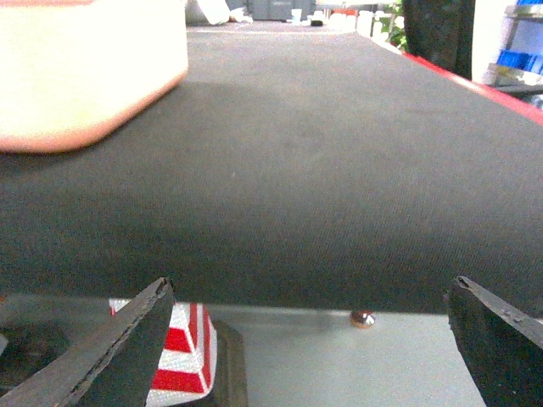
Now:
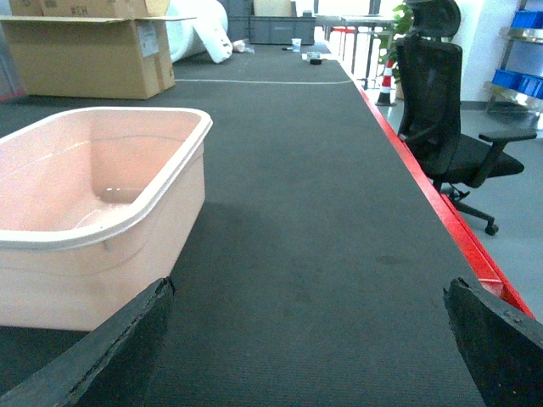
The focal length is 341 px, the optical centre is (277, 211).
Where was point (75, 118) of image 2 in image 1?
out of view
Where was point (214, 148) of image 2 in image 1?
[204, 59]
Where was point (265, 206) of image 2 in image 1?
[261, 85]
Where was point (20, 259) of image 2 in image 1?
out of view
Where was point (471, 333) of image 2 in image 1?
on the gripper
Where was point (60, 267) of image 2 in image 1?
out of view
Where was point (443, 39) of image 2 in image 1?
out of view
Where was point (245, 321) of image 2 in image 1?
[231, 149]
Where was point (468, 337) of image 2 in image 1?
on the gripper
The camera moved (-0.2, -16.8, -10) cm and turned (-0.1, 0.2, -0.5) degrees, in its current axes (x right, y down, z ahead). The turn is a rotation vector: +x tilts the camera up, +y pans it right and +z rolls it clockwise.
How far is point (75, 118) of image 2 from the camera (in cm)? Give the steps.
Same point in image 1: out of view, so can't triangulate
Estimated depth ≈ 49.8 cm
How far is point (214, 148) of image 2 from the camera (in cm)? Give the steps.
Same point in image 1: (204, 59)
Lens distortion: small
Corrected for the turn = (204, 59) rotated by (0.1, -0.2, 0.5) degrees = (204, 58)
Shift in y = 58 - 148 = -90 px
Pixels from centre = 58 - 211 = -153 px
Depth = (focal length × move down - pixels from centre × move ahead) / shift = (341 × (-16.8) - (-153) × (-10)) / (-90) = (-5728.8 - 1530) / (-90) = -7258.8 / (-90) = 80.7 cm
